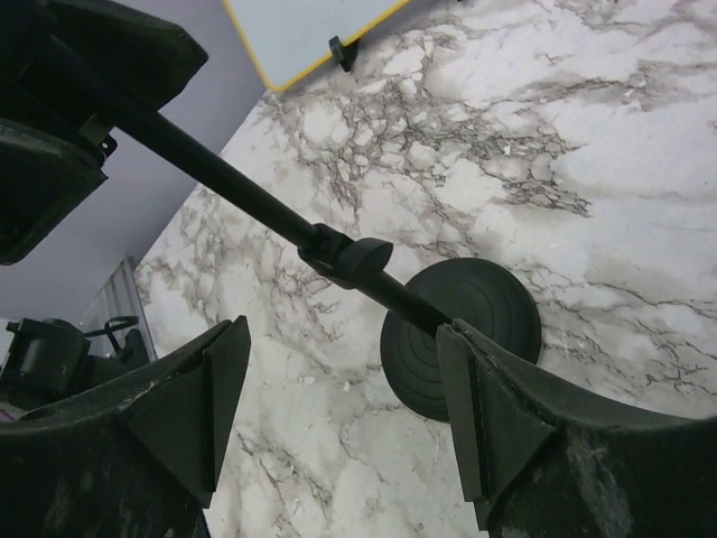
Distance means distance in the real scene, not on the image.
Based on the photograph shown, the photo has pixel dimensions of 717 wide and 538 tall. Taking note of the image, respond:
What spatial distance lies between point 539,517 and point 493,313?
212 millimetres

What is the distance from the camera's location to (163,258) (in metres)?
0.649

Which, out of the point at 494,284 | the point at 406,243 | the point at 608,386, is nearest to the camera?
the point at 608,386

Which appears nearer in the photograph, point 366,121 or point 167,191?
point 366,121

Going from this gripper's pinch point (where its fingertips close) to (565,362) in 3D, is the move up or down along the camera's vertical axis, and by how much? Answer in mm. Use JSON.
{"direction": "down", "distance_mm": 32}

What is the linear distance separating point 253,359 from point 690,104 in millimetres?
392

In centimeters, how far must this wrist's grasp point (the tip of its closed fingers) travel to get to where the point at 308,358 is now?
23.9

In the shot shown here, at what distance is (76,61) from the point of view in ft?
0.406

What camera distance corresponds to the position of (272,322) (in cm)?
42.9

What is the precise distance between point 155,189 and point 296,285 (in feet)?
1.359

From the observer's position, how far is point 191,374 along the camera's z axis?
102 mm

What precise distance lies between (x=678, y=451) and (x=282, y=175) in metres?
0.525

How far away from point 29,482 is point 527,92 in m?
0.385

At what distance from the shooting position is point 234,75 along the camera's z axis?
0.681 meters

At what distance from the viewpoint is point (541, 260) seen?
0.936ft

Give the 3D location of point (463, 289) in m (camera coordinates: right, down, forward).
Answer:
(0.068, 0.012, 0.296)

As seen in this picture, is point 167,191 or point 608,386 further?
point 167,191

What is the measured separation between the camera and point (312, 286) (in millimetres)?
416

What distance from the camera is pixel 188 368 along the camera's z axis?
0.102 meters

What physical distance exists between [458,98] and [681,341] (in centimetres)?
27.3

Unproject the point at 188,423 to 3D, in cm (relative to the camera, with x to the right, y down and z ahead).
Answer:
(-4.0, 3.5, 10.0)

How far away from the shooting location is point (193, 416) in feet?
0.338

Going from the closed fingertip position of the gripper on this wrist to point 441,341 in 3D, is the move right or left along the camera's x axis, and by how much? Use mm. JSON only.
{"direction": "right", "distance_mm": 32}

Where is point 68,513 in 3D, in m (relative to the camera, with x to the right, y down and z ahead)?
(-0.042, 0.034, 0.062)

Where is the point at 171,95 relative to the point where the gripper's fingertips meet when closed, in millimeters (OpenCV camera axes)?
(-65, -85, 14)

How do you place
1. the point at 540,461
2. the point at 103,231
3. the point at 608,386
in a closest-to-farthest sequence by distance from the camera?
the point at 540,461 < the point at 608,386 < the point at 103,231

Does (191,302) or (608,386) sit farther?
(191,302)
